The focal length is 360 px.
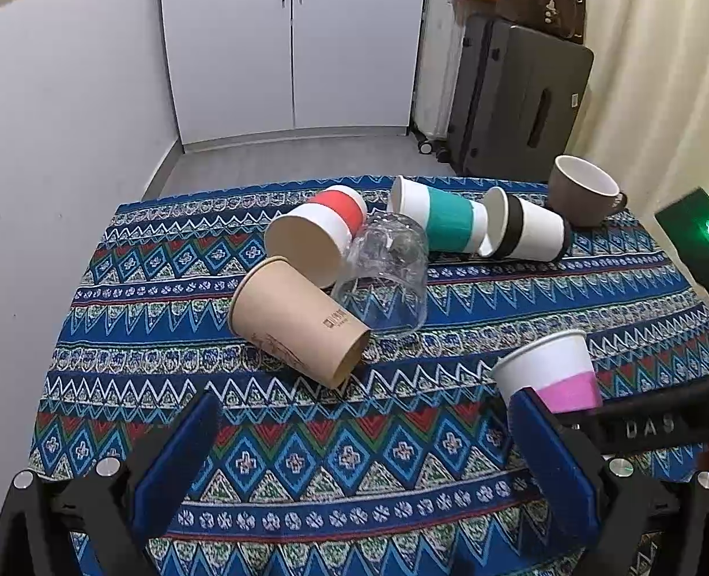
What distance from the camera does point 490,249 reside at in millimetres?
333

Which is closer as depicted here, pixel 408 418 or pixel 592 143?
pixel 408 418

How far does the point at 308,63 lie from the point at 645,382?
1427mm

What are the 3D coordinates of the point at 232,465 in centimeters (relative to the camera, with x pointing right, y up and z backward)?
(-8.6, -12.1, -21.4)

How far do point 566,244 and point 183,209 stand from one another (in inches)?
17.44

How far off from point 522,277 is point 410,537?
0.898 feet

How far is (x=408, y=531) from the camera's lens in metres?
0.188

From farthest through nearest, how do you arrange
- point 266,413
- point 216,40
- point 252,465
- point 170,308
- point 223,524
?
point 216,40 → point 170,308 → point 266,413 → point 252,465 → point 223,524

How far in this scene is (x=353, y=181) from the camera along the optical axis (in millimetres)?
445

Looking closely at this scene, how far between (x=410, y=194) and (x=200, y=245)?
0.226 m

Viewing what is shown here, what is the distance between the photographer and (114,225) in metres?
0.384

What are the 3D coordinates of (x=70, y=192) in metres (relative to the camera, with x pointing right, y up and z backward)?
(-0.673, 0.228, -0.622)

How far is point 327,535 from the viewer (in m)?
0.186

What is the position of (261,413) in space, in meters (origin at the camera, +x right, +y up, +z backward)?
(-0.068, -0.091, -0.243)

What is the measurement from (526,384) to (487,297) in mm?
140

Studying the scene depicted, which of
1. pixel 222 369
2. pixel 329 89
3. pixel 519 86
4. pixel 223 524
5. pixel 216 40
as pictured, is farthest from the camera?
pixel 329 89

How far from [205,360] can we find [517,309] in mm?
283

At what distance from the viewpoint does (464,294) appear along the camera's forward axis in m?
0.326

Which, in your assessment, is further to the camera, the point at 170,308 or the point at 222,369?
the point at 170,308

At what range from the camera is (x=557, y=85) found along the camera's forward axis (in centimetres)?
85.6

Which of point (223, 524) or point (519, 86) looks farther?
point (519, 86)

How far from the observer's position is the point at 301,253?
0.295 metres

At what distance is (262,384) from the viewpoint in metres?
0.256
